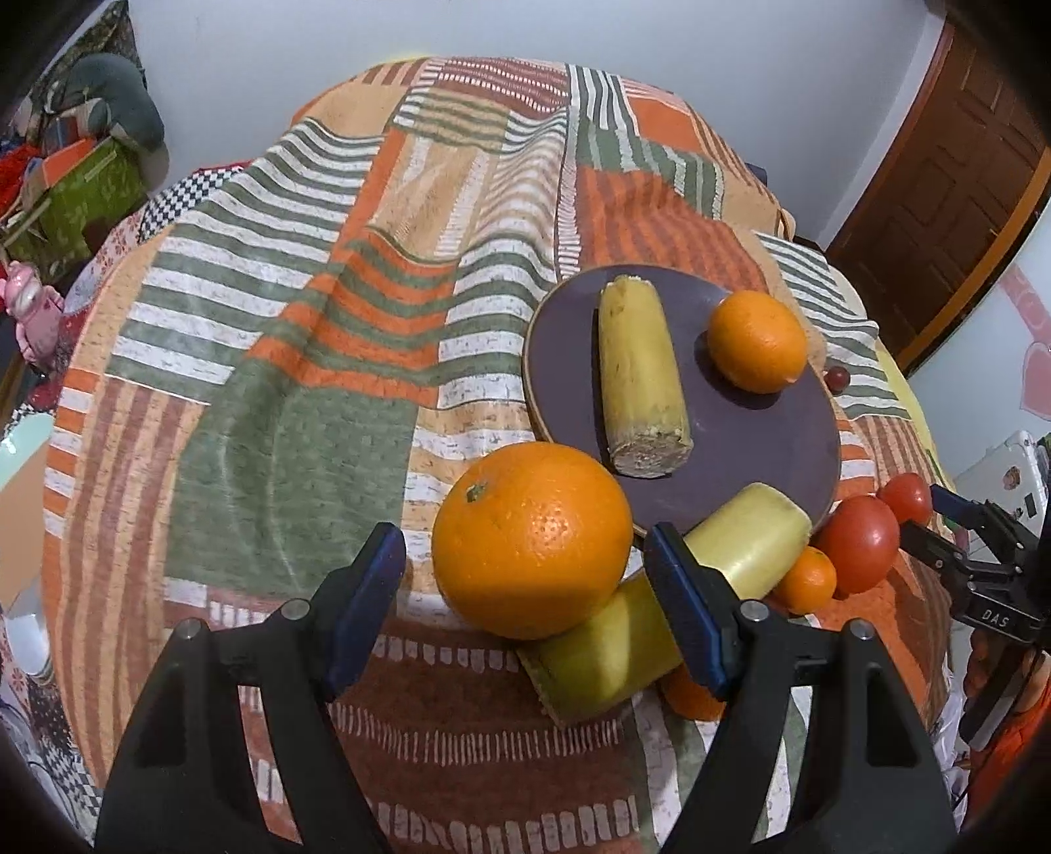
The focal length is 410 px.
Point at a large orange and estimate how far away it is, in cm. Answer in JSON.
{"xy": [533, 539], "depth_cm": 10.4}
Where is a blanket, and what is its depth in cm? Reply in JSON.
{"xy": [276, 395], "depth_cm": 15.9}
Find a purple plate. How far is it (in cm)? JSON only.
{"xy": [762, 434], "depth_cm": 20.6}
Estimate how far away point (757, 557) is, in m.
0.114
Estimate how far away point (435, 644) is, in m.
0.126
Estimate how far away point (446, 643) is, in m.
0.127
